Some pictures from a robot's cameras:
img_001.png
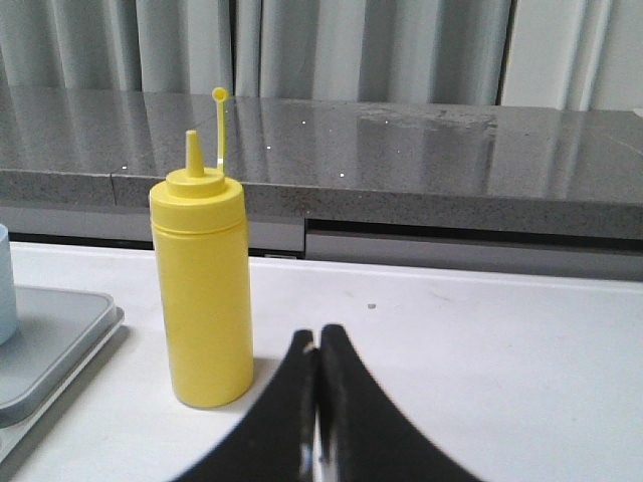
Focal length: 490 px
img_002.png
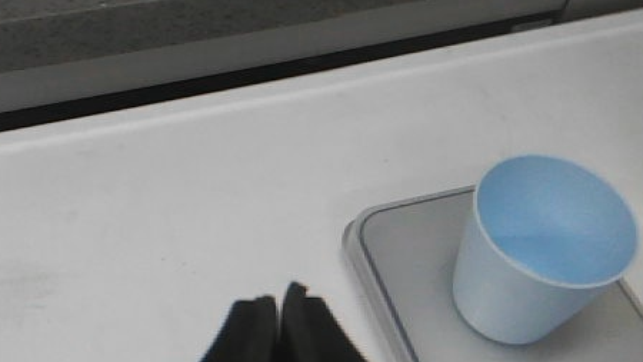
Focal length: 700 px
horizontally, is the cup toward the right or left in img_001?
left
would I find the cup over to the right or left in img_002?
right
